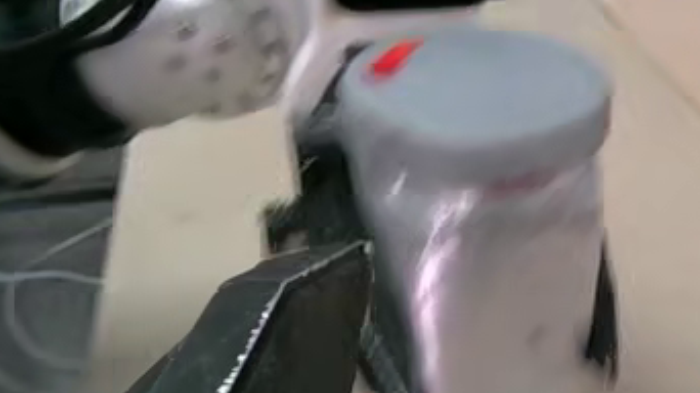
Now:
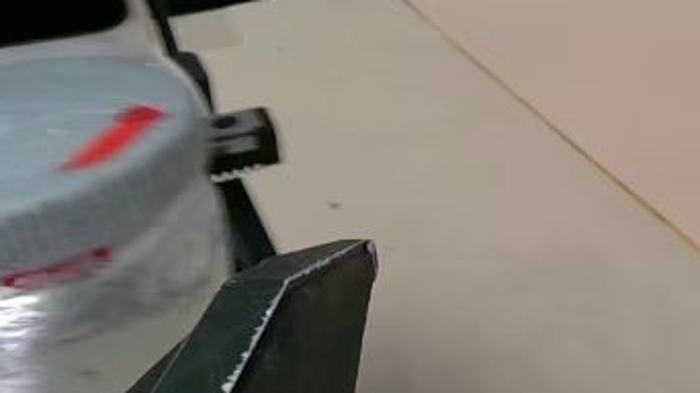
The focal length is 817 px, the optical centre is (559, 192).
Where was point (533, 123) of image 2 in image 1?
out of view
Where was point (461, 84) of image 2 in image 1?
[658, 102]
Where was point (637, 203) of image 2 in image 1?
out of view
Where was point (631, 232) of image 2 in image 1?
out of view
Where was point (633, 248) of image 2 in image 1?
out of view
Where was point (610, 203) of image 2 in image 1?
out of view
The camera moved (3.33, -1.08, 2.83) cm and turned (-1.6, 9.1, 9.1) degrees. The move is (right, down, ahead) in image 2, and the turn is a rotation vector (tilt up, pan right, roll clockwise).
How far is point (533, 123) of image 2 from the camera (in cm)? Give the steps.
Same point in image 1: out of view, so can't triangulate
Depth by eye ≈ 53.1 cm
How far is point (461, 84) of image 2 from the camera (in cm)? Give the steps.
Same point in image 1: (658, 102)
Lens distortion: small
With the camera's turn undone = (658, 102) rotated by (1.6, -9.1, -9.1) degrees = (511, 75)
Disparity in x = 511 - 461 = 50 px
Pixels from centre = 511 - 559 = -48 px
Depth = (focal length · move right - pixels from centre · move ahead) / disparity = (817 · 3.33 - (-48) · 2.83) / 50 = (2720.61 - (-135.84)) / 50 = 2856.45 / 50 = 57.1 cm
